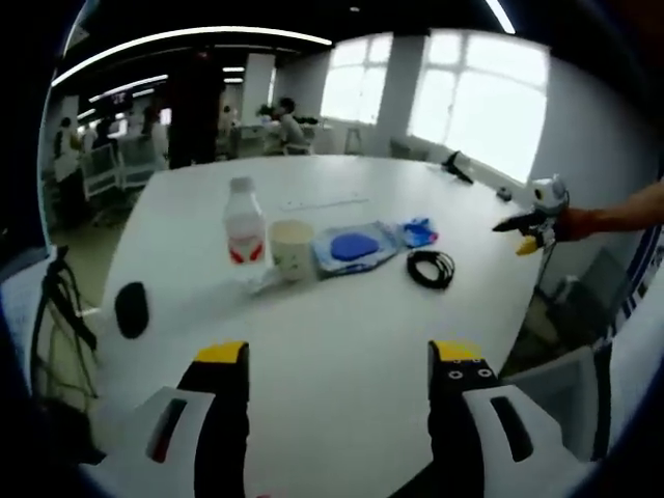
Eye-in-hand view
10 centimetres of clearance, enough for the white paper cup? True or false? True.
So how far away from us is the bottle in this picture, in cm? A rough figure will do. Write numbers in words. Twenty-four centimetres.
Can u tell how long the white paper cup is
Use cm. A rough figure will do. Write numbers in words. Ten centimetres.
